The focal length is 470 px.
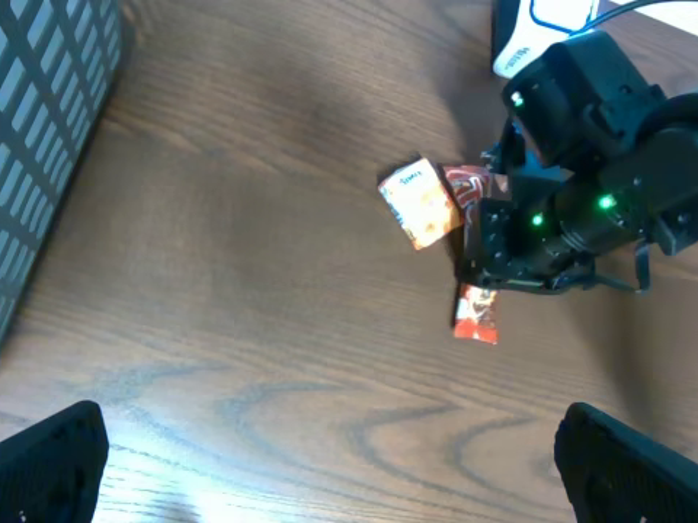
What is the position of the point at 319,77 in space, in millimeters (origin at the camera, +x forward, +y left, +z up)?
(476, 30, 186)

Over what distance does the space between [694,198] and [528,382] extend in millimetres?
284

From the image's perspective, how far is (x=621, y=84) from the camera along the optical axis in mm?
276

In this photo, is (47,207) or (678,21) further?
(678,21)

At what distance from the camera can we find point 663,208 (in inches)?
9.77

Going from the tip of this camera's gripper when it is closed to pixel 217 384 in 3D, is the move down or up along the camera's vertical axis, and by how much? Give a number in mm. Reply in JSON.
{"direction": "down", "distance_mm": 70}

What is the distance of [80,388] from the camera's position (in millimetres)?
365

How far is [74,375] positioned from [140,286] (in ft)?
0.280

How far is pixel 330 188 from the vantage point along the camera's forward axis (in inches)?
17.98

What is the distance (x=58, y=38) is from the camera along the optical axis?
25.2 cm

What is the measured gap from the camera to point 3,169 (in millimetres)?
237

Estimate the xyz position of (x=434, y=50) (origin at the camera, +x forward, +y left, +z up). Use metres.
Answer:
(0.521, -0.093, 0.233)

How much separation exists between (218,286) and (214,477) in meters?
0.157

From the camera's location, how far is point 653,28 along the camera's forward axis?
625 mm

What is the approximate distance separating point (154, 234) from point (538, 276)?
32.1 centimetres

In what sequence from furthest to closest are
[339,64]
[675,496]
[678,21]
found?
[678,21]
[339,64]
[675,496]

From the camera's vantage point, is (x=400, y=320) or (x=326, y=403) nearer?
(x=326, y=403)

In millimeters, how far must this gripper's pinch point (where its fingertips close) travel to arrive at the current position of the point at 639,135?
249

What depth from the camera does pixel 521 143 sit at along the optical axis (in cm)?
39.8

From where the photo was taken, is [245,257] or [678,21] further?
[678,21]

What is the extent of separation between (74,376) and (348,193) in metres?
0.285

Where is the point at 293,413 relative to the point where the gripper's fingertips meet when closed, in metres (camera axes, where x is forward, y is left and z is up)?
(0.313, 0.044, -0.098)

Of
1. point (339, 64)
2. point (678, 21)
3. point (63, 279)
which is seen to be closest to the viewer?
point (63, 279)

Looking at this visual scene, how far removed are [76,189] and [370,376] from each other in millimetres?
305

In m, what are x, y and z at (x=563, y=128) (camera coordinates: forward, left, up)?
(0.289, -0.129, 0.080)

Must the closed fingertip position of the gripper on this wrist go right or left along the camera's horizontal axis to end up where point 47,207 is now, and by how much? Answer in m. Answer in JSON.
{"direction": "left", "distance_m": 0.208}

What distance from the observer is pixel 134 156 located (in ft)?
1.344
